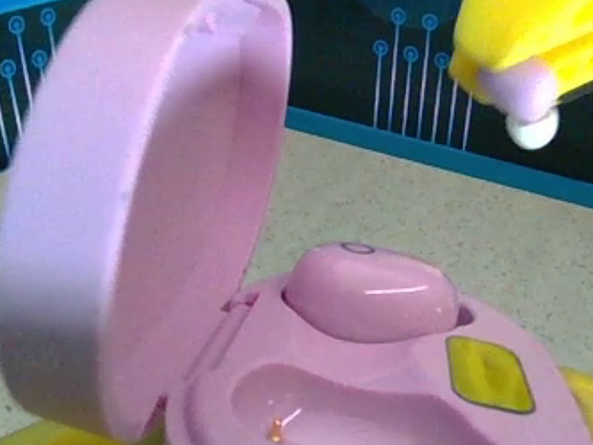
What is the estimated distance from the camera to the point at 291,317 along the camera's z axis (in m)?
0.078

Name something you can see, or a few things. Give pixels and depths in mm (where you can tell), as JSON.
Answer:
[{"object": "tiny purple-and-white bead-like plastic earbud", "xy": [528, 109], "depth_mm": 166}, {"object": "hinged lid", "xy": [143, 194]}]

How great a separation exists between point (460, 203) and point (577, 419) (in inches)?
23.15

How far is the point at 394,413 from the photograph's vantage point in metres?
0.062

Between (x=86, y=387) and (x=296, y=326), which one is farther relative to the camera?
(x=296, y=326)

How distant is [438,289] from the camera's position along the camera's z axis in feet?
0.268

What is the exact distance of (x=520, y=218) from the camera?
0.614 metres

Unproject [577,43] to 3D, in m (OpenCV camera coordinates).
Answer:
(0.076, -0.048, 0.177)

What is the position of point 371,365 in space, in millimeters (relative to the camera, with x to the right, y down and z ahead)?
(7, 14, 69)

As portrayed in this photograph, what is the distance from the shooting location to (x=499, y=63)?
16.3 cm

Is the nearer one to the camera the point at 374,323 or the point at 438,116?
the point at 374,323

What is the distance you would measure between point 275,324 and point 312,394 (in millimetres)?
13

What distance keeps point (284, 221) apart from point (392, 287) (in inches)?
20.96

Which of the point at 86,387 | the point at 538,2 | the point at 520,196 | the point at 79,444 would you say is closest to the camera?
the point at 86,387

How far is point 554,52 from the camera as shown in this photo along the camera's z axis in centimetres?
17.5

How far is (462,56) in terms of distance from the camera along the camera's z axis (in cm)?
17.5

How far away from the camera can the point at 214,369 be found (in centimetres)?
6.4

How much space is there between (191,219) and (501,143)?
68.9cm
